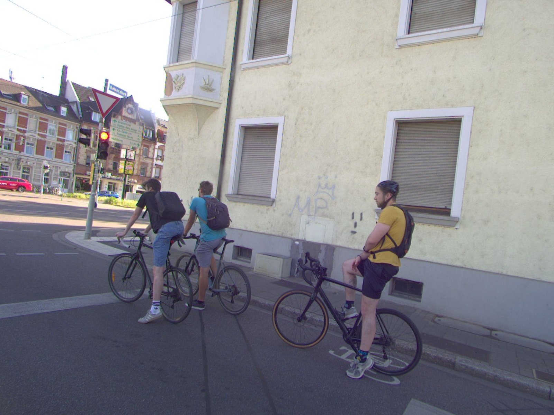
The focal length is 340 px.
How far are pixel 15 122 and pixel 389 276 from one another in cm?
6094

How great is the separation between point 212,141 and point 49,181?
5531 centimetres

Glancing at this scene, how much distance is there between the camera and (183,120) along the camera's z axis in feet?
32.8

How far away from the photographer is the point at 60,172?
180ft

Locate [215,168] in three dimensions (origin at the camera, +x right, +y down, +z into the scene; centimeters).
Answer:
(-164, -101, 935)

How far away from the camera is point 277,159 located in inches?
323

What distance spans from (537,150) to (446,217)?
5.59ft

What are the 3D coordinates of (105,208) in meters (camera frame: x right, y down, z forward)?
(-13.41, 0.11, 27.59)

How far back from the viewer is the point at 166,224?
437 cm

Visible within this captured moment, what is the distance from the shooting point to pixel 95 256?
827 cm

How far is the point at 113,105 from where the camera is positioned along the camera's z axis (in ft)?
34.9

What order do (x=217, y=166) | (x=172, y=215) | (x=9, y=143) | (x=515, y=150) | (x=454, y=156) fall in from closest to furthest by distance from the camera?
(x=172, y=215) < (x=515, y=150) < (x=454, y=156) < (x=217, y=166) < (x=9, y=143)

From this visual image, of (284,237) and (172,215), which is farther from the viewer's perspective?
(284,237)

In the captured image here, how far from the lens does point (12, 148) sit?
164 feet

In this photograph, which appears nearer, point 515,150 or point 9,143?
point 515,150

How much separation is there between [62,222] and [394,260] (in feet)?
48.3

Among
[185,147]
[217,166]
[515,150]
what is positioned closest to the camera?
[515,150]

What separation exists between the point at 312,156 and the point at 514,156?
12.6ft

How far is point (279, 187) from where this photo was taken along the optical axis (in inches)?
320

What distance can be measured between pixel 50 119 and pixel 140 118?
56.4 feet

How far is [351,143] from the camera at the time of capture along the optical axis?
23.5ft

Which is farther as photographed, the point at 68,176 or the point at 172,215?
the point at 68,176

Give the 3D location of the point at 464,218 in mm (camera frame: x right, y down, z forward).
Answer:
(3307, 189, 5857)
